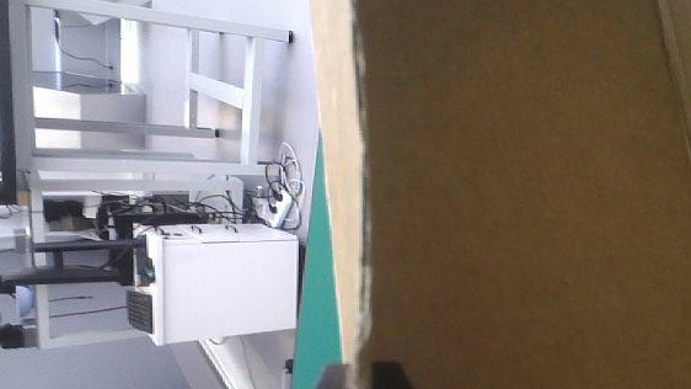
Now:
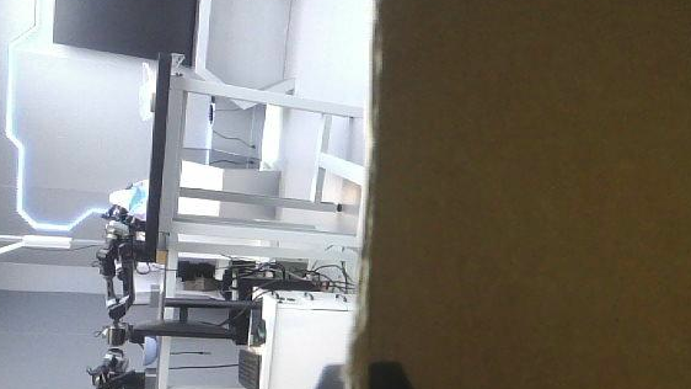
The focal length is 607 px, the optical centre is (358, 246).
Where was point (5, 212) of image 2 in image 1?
out of view
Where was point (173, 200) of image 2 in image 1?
[29, 133]
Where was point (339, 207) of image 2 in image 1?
[218, 132]
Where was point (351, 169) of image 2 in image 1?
[226, 90]
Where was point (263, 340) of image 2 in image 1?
[152, 279]
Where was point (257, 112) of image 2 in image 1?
[110, 28]
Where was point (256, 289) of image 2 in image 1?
[137, 226]
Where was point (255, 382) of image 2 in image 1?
[148, 322]
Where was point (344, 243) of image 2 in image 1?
[228, 171]
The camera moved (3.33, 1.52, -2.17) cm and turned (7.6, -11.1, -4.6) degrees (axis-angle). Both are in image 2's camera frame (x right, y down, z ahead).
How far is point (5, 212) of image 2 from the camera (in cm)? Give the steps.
In image 1: out of view, so can't triangulate
Depth by eye ≈ 421.4 cm
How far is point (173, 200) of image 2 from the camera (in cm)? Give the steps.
In image 1: (29, 133)
Lens distortion: small
With the camera's turn undone = (29, 133) rotated by (-7.6, 11.1, 4.6) degrees = (178, 201)
Disparity in x = 178 - 173 = 5 px, too small to triangulate
Depth by eye ≈ 245.0 cm
